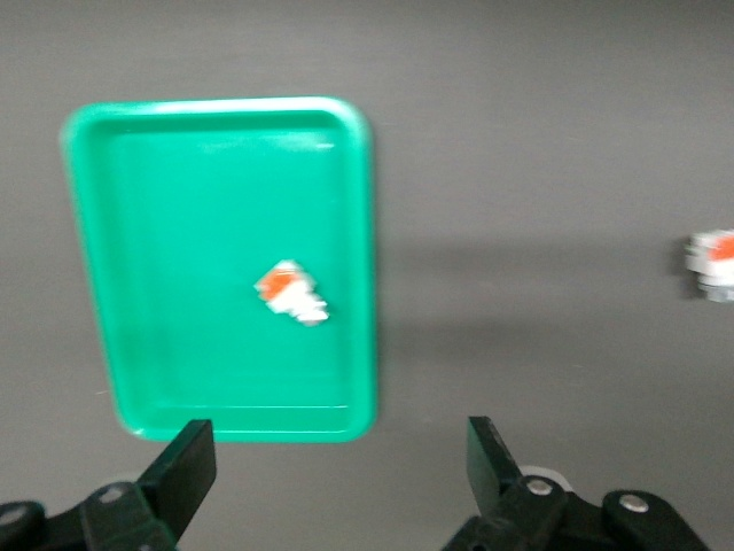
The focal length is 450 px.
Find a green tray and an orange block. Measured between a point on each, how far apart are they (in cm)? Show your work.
Green tray: pixel (172, 229), depth ≈ 43.0 cm
Orange block: pixel (293, 293), depth ≈ 41.1 cm
Gap in the image plane ≈ 13.6 cm
Depth gap = 43.0 - 41.1 = 1.9 cm
Straight-line distance = sqrt(gap in the image plane^2 + depth gap^2) = sqrt(13.6^2 + 1.9^2) = 13.7 cm
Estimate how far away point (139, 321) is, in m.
0.455
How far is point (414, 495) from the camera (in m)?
0.503
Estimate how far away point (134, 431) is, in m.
0.461
